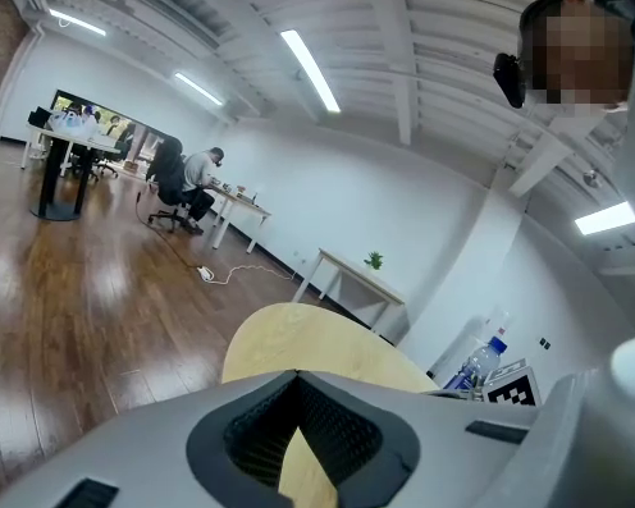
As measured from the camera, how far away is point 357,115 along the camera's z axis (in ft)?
9.338

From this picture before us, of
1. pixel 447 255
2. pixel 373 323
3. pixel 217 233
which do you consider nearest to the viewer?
pixel 447 255

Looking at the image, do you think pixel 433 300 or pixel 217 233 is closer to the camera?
pixel 433 300

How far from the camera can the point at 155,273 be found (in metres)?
1.244

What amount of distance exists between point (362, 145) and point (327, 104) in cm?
99.0

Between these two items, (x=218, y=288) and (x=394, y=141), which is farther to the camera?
(x=394, y=141)

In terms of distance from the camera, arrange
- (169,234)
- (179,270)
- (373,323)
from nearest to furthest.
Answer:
1. (179,270)
2. (169,234)
3. (373,323)

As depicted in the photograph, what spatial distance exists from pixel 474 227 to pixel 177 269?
3.245 m

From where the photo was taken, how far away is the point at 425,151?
241.2 centimetres

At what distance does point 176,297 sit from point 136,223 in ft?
4.557

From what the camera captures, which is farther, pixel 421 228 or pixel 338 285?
pixel 338 285

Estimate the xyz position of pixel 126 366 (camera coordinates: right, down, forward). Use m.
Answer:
(-0.855, 0.496, 0.541)

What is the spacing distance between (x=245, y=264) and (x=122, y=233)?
4.962ft

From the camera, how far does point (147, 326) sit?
2.648 feet

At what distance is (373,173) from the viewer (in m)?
2.797

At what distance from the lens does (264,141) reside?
3.744 m

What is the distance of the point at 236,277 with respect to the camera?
2.023 m

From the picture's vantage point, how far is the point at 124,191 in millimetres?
2300

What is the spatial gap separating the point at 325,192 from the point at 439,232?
1.773 meters

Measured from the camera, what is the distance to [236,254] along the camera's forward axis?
268.5 cm

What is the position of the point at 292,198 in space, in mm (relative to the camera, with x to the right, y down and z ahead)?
(-427, -972, 3342)

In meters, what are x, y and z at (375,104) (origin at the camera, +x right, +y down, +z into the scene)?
(0.863, -2.144, 2.413)

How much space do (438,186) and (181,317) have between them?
10.431 ft
